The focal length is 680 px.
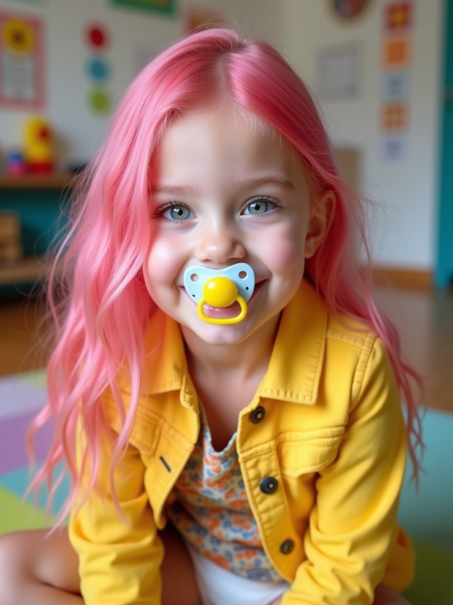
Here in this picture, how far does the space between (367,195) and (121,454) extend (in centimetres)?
41

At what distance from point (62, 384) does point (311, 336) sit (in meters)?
0.27

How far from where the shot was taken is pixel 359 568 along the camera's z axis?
2.02 feet

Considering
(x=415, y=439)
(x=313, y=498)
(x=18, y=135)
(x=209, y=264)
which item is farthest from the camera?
(x=18, y=135)

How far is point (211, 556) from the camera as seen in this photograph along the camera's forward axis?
0.73 meters

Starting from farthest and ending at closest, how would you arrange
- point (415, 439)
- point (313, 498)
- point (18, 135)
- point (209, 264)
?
point (18, 135) → point (415, 439) → point (313, 498) → point (209, 264)

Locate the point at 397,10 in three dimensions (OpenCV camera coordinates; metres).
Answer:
(0.83, -1.42, 3.29)

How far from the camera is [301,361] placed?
654 mm

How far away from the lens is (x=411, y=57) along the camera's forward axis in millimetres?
3272

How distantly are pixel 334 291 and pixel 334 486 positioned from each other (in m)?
0.20

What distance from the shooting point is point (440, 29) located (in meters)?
3.15

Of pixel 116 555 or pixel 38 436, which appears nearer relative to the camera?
pixel 116 555

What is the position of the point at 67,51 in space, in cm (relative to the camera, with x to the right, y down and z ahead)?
(-68, -108, 292)

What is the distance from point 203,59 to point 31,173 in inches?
93.9

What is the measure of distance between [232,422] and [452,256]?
9.34ft

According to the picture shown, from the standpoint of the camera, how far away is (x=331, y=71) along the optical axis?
3620mm

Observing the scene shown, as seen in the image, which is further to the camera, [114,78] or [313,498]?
[114,78]

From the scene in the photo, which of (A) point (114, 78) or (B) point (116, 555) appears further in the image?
(A) point (114, 78)

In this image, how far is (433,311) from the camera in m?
2.64

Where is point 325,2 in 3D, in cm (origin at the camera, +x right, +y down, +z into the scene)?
(53, -161, 363)

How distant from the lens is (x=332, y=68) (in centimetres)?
361

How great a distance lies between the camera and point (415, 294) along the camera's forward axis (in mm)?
3095

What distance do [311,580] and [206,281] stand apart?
0.31 metres
